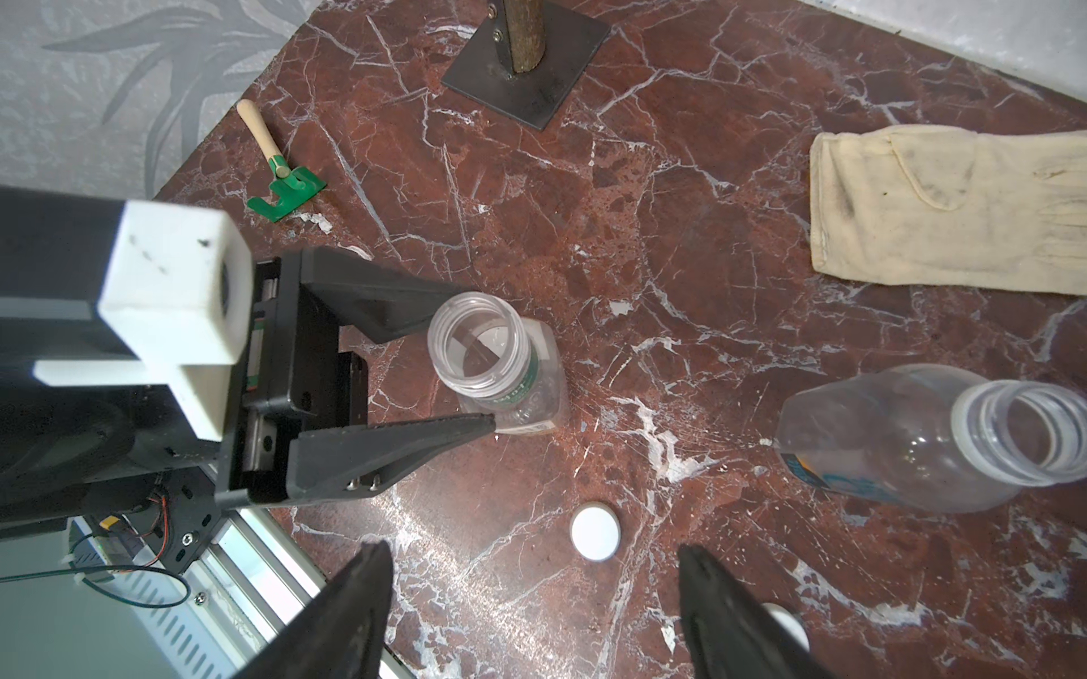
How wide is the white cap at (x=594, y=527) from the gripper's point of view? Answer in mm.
39 millimeters
